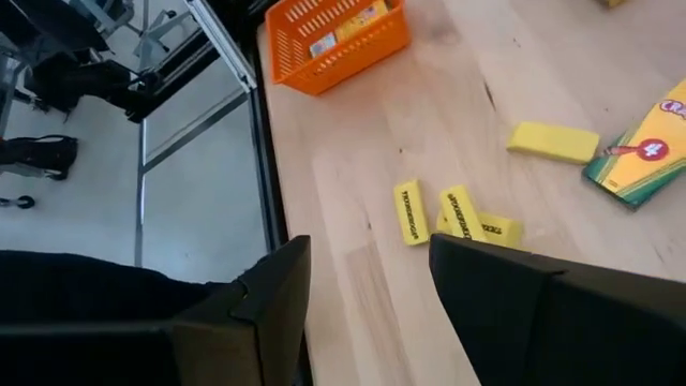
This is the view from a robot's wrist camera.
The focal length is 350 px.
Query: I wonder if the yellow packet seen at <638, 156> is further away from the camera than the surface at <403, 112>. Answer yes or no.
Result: no
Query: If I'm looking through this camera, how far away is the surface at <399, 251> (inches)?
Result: around 11.8 inches
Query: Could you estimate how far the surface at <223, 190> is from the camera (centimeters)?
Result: around 176.6 centimeters
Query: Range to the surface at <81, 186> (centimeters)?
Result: around 269.9 centimeters
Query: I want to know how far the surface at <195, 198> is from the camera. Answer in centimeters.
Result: around 186.6 centimeters
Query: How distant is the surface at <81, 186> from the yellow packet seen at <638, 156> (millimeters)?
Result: around 3326 millimeters
